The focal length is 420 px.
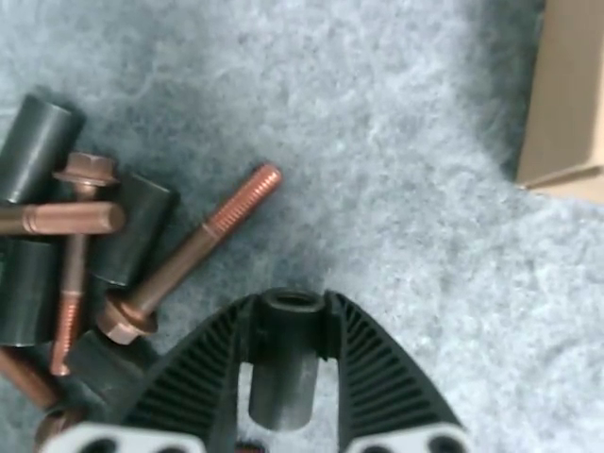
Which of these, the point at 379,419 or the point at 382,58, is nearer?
the point at 379,419

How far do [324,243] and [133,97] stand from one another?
80 millimetres

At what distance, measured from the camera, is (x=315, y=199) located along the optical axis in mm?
138

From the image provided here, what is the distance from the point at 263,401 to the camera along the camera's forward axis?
0.115m

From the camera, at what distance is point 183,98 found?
141 millimetres

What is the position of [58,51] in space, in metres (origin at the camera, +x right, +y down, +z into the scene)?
(-0.086, -0.059, 0.144)

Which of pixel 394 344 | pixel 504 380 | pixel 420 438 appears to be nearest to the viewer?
pixel 420 438

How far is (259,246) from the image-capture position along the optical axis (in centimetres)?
13.9

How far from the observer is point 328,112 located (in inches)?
5.44

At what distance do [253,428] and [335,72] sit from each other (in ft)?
0.390

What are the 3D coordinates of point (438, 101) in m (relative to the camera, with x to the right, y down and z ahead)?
(0.040, -0.040, 0.136)

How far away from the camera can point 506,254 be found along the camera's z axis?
134 mm

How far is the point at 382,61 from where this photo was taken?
13.7 centimetres

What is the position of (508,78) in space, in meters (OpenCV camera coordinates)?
(0.062, -0.047, 0.135)

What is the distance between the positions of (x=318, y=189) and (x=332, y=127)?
2.0cm

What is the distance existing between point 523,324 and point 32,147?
0.530ft

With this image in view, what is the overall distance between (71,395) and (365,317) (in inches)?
4.20

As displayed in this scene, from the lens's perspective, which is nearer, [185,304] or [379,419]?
[379,419]

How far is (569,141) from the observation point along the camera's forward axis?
4.11 inches

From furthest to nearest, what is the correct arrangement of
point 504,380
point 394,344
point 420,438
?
point 504,380
point 394,344
point 420,438

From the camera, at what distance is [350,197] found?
0.450 feet

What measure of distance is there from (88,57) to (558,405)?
0.620ft

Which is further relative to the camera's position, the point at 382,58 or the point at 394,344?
the point at 382,58
